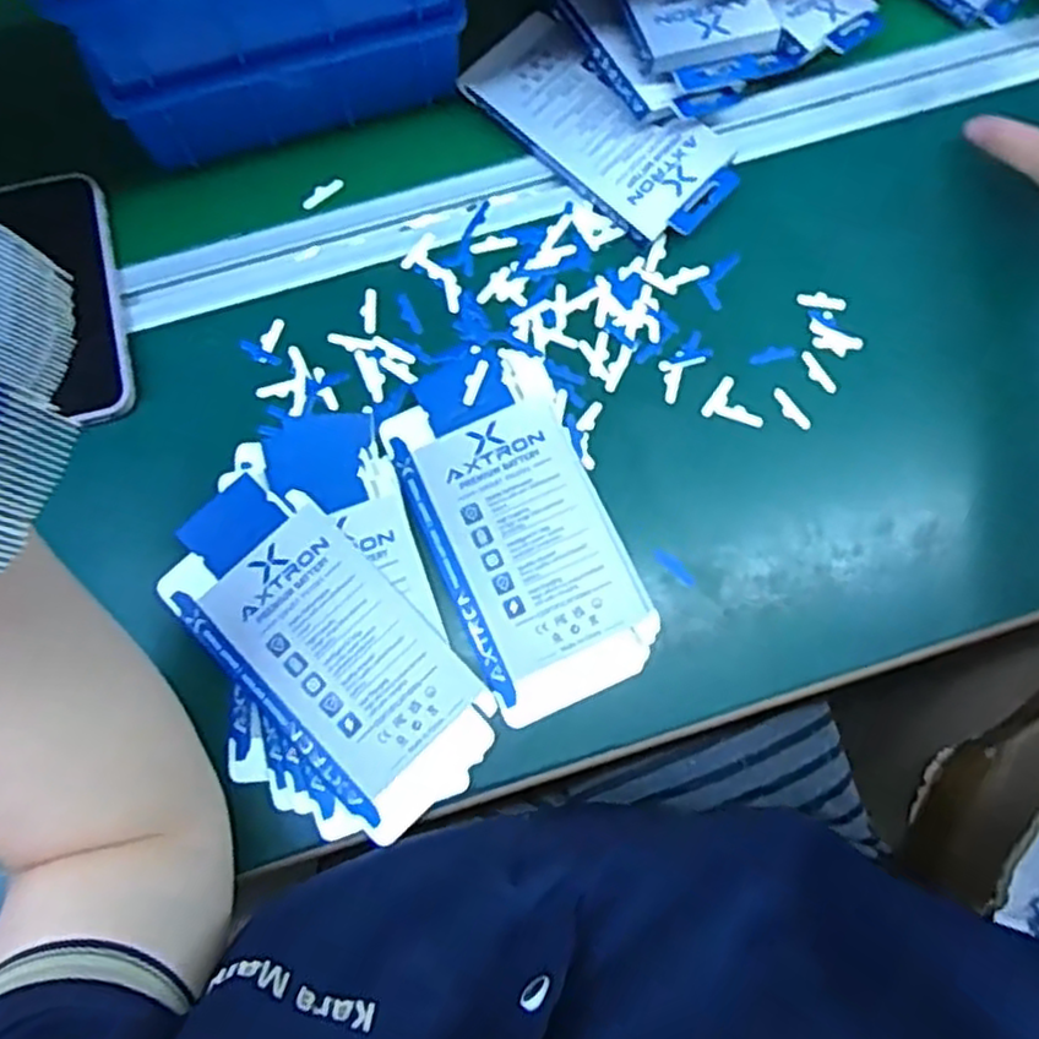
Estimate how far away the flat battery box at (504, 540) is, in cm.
44.8
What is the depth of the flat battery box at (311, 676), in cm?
42.8
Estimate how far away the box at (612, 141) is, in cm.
49.6
